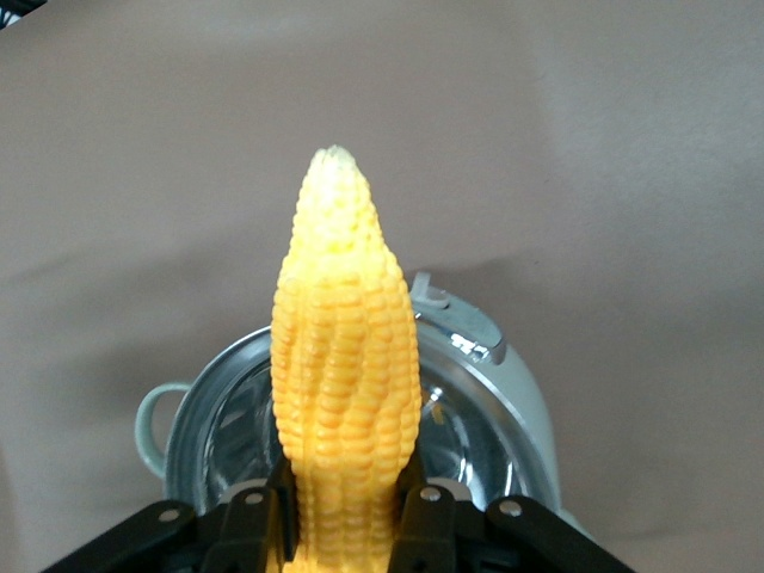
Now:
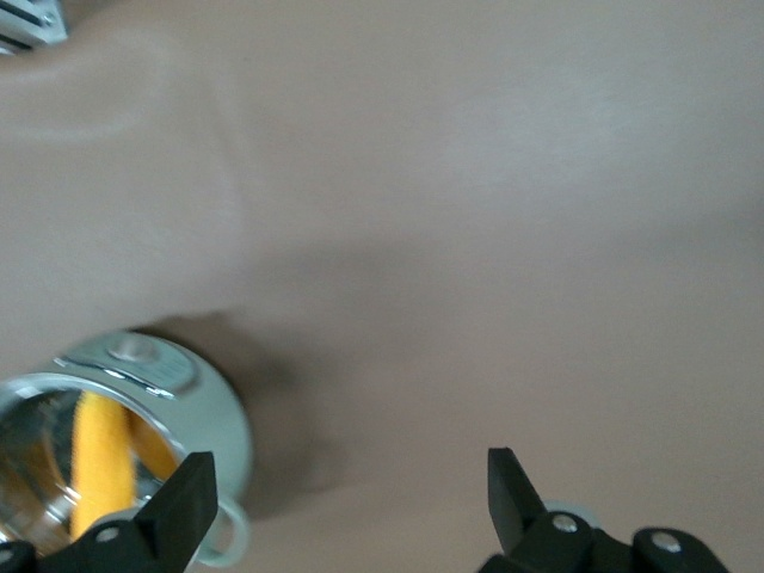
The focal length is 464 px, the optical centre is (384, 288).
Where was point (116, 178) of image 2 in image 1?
[366, 81]
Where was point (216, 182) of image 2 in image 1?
[507, 72]
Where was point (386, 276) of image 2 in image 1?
out of view
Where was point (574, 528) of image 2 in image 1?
on the gripper
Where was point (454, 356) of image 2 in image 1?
out of view
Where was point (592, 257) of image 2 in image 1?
out of view
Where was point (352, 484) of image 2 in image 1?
[700, 527]
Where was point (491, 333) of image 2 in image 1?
out of view
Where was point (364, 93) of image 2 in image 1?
out of view
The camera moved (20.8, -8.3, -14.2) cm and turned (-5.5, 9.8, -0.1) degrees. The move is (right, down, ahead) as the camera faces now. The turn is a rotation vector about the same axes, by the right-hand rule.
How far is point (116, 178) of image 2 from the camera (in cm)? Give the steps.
Same point in image 1: (366, 81)
Lens distortion: small
With the camera's turn undone = (366, 81) rotated by (5.5, -9.8, 0.1) degrees = (283, 19)
Shift in x = 283 − 116 = 167 px
Pixels from centre = 283 − 384 = -101 px
Depth = (focal length × move right − pixels from centre × move ahead) / shift = (464 × 20.8 − (-101) × (-14.2)) / 167 = (9651.2 − 1434.2) / 167 = 8217 / 167 = 49.2 cm
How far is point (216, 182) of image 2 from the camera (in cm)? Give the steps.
Same point in image 1: (507, 72)
Lens distortion: small
With the camera's turn undone = (507, 72) rotated by (5.5, -9.8, 0.1) degrees = (429, 23)
Shift in x = 429 − 216 = 213 px
Pixels from centre = 429 − 384 = 45 px
Depth = (focal length × move right − pixels from centre × move ahead) / shift = (464 × 20.8 − 45 × (-14.2)) / 213 = (9651.2 − (-639)) / 213 = 10290.2 / 213 = 48.3 cm
